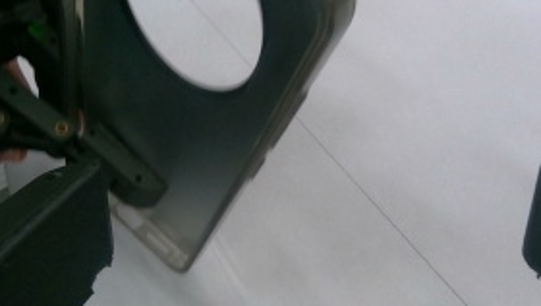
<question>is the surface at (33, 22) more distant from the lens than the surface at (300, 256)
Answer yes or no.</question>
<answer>no</answer>
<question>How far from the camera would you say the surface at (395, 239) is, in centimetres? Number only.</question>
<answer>22.8</answer>
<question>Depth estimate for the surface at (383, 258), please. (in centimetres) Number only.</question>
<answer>22.3</answer>
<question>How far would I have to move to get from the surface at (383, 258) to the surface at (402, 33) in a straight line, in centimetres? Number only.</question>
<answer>18.0</answer>
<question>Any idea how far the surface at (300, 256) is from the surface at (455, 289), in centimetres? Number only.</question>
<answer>8.0</answer>
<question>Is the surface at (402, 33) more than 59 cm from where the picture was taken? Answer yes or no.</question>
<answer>no</answer>
